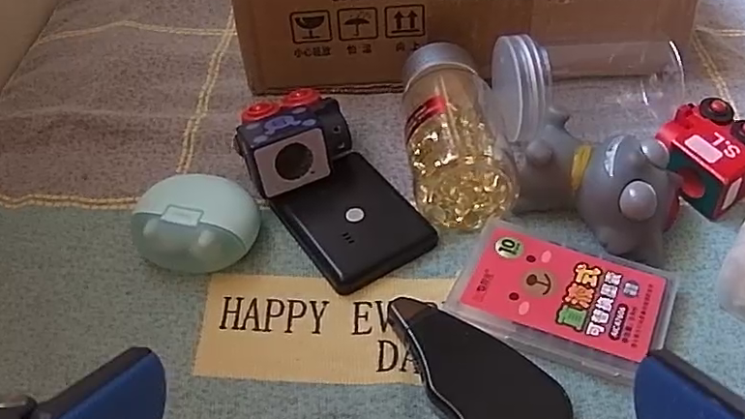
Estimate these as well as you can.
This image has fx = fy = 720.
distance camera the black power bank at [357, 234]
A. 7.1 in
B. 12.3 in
B
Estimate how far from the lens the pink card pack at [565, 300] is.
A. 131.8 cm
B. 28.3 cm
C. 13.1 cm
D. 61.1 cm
B
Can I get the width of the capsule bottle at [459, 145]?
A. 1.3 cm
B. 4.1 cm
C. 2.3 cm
B
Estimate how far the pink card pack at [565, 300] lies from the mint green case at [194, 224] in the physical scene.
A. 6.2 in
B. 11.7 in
A
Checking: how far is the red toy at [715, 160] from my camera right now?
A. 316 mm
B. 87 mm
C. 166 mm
A
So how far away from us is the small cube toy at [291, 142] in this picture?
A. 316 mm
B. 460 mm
A
